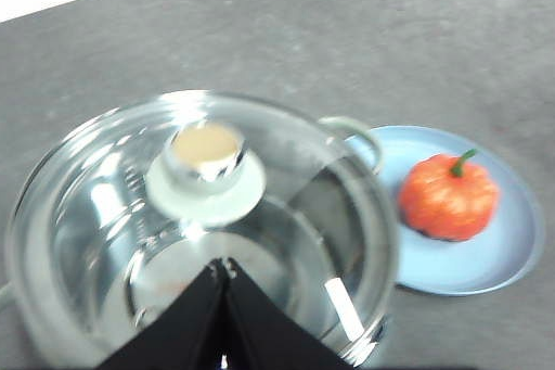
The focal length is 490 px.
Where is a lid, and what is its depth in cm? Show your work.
Location: (177, 180)
Opposite edges: (9, 233), (393, 220)
Size in the image = √((393 - 9)² + (233 - 220)²) = 384 px
Real size ≈ 24.1 cm
Distance = focal length · real size / size in the image = 490 · 24.1 / 384 = 30.8 cm
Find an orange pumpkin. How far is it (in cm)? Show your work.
Location: (449, 196)
Opposite edges: (407, 223), (486, 174)
Size in the image = √((486 - 407)² + (223 - 174)²) = 93 px
Real size ≈ 8.2 cm
Distance = focal length · real size / size in the image = 490 · 8.2 / 93 = 43.2 cm
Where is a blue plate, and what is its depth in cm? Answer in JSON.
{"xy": [482, 264], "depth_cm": 44.7}
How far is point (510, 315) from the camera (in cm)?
41.9
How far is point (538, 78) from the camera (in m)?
0.63
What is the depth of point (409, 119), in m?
0.58
